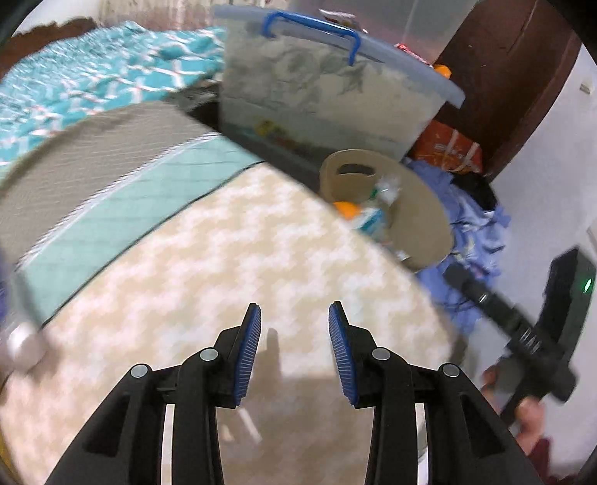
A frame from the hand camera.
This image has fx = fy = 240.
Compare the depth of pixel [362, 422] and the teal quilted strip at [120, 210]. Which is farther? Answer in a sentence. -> Out of pixel [362, 422] and the teal quilted strip at [120, 210], the one further from the camera is the teal quilted strip at [120, 210].
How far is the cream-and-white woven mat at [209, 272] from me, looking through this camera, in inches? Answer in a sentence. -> The camera is separated from the cream-and-white woven mat at [209, 272] by 6.4 in.
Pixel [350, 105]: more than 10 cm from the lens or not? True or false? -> True.
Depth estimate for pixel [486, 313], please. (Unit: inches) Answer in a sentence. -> Pixel [486, 313] sits 4.8 in from the camera.
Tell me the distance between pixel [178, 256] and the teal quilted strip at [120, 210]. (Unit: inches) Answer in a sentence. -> The distance separating pixel [178, 256] and the teal quilted strip at [120, 210] is roughly 3.3 in.
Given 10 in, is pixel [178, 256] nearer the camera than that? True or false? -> True.
